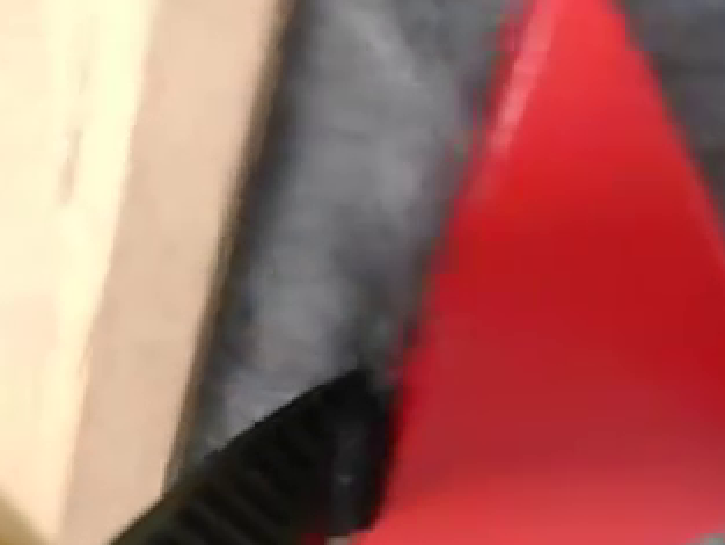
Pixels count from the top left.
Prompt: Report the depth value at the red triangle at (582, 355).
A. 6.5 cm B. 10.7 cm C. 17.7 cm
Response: B

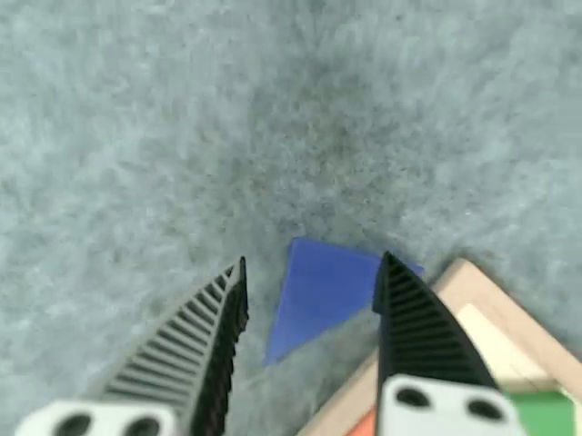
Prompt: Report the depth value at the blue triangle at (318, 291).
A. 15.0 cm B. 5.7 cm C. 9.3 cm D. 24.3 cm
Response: A

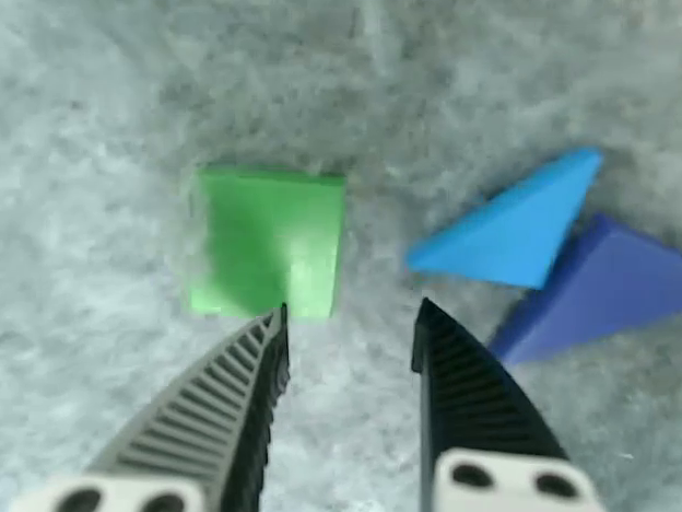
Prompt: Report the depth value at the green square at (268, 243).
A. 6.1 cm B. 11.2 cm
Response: B

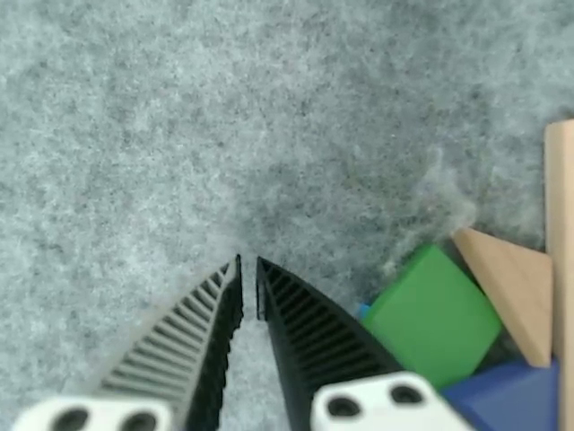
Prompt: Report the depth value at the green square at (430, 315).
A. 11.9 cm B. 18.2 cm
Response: A

